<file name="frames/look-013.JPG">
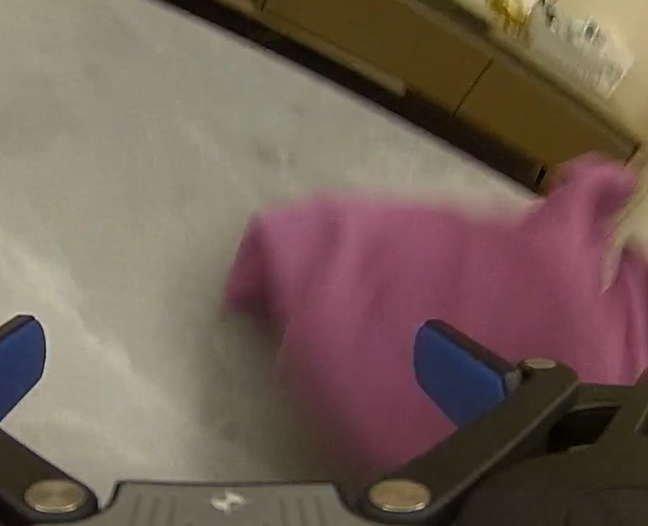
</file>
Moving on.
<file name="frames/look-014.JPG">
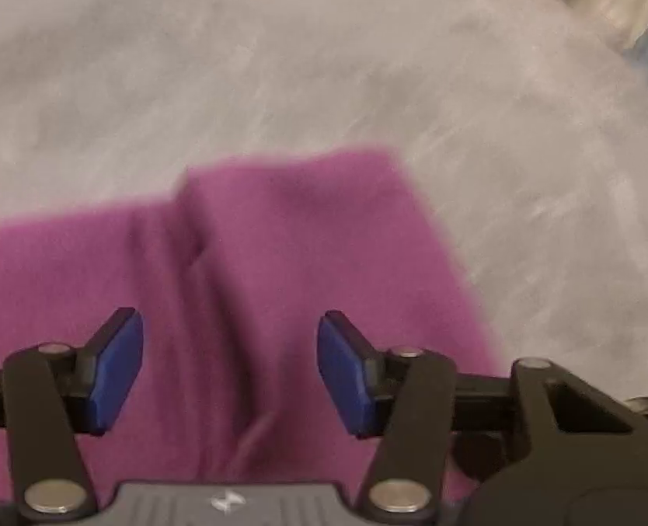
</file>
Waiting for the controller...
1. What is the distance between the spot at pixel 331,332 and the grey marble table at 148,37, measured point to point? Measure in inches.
8.1 inches
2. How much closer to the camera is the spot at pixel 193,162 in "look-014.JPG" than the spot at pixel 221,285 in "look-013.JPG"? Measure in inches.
3.0 inches
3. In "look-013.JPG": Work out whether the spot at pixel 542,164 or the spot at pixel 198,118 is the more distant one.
the spot at pixel 542,164
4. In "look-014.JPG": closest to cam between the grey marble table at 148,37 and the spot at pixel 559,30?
the grey marble table at 148,37
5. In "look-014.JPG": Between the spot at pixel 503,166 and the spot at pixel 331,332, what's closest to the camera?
the spot at pixel 331,332
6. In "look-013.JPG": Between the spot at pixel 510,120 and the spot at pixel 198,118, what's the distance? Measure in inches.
49.5 inches
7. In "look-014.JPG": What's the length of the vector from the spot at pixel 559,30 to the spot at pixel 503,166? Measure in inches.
7.3 inches
